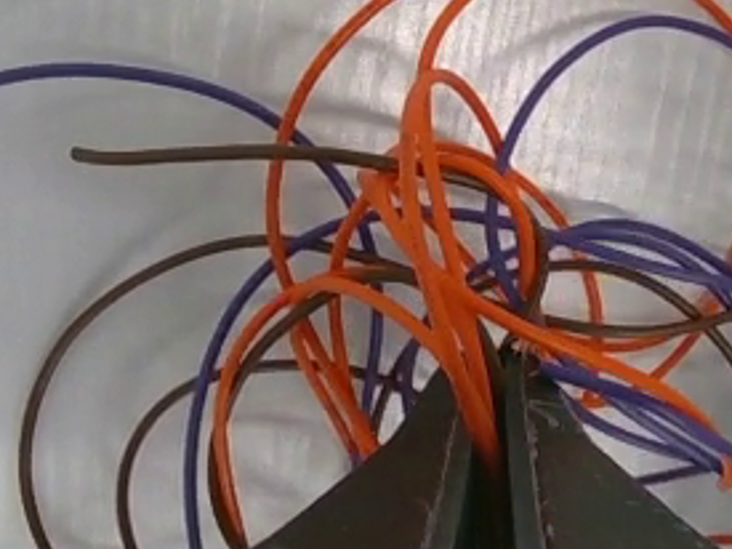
Q1. What's the z-distance of the spot at (x=384, y=131) from the camera?
A1. 16.7 cm

Q2. Is it more than 10 cm from the camera to the spot at (x=294, y=81)? Answer yes or no.
A2. yes

Q3. Which is farther away in this picture, the spot at (x=275, y=502) or the spot at (x=467, y=430)?
A3. the spot at (x=275, y=502)

Q4. From where this photo was taken, how far away is the spot at (x=507, y=395)?
A4. 12.8 cm

